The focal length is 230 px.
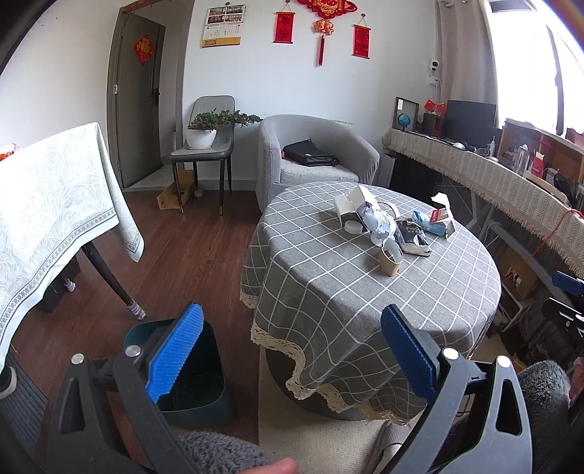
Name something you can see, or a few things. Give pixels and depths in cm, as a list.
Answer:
- cardboard tape roll [390,257]: 28.9 cm
- black foil packet [412,237]: 31.9 cm
- round table [329,299]: 23.6 cm
- dark green bin [204,372]: 58.1 cm
- open white box [352,208]: 36.1 cm
- crumpled paper wad [380,228]: 31.4 cm

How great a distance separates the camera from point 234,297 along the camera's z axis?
0.891 m

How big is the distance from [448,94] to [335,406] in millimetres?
2228

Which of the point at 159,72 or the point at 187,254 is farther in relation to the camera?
the point at 159,72

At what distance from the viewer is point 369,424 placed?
1.549 ft

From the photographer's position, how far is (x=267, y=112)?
60.77 inches

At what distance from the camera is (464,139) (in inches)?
46.19

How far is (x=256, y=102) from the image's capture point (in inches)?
58.77

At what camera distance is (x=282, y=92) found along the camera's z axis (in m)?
1.462

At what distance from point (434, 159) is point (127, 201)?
2.417 metres

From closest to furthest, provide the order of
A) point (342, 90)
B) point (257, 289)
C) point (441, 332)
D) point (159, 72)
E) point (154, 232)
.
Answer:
point (441, 332) < point (257, 289) < point (154, 232) < point (342, 90) < point (159, 72)

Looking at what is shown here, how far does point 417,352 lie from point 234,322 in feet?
2.622

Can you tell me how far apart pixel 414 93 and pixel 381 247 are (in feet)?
6.482

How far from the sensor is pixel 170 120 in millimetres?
2226

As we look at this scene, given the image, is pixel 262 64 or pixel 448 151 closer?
pixel 448 151

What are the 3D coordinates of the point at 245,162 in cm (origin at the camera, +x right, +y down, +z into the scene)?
(-35.8, -64.2, 171.7)

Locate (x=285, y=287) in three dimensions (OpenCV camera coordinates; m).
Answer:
(-0.006, 0.057, 0.276)

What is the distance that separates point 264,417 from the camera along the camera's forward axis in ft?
1.615
